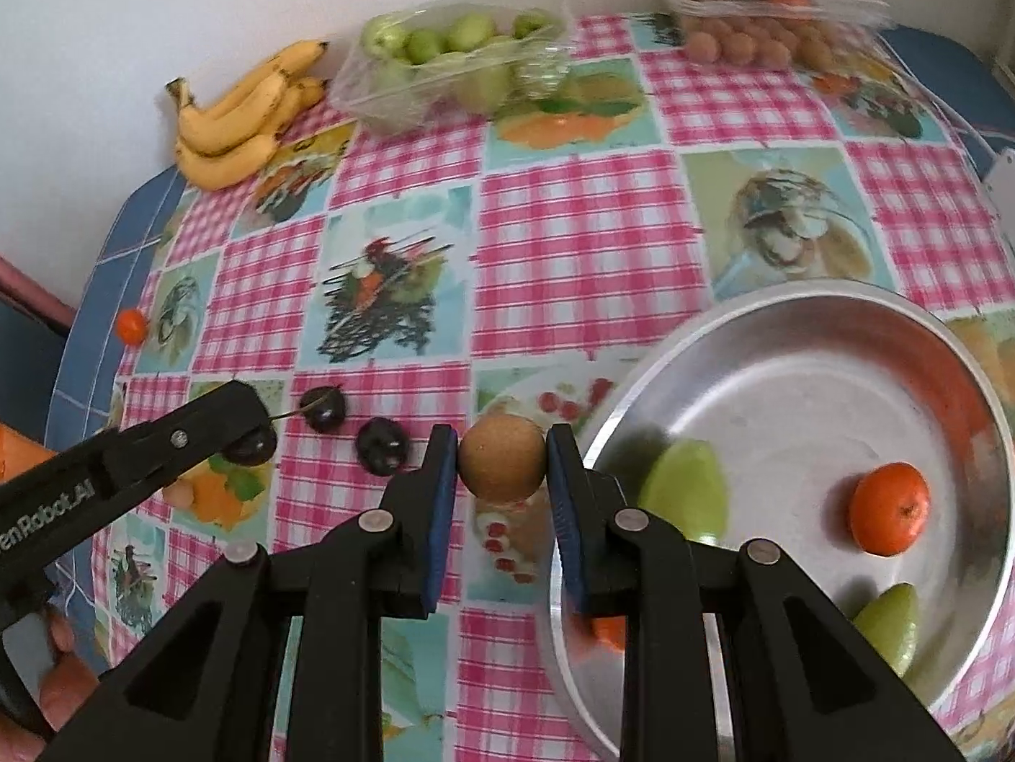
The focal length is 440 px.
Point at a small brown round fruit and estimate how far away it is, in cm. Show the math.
Position in the image: (504, 448)
Edges: (502, 413), (502, 503)
Apparent size = 503 − 413 = 90 px
Actual size ≈ 2.5 cm
Distance = focal length × actual size ÷ apparent size = 440 × 2.5 ÷ 90 = 12.2 cm
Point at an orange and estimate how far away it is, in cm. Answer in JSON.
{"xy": [132, 327], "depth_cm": 32.5}
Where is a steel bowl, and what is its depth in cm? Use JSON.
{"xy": [808, 383], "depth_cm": 16.5}
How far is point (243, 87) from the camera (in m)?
0.36
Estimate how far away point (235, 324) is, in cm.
29.9
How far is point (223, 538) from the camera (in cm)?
22.6
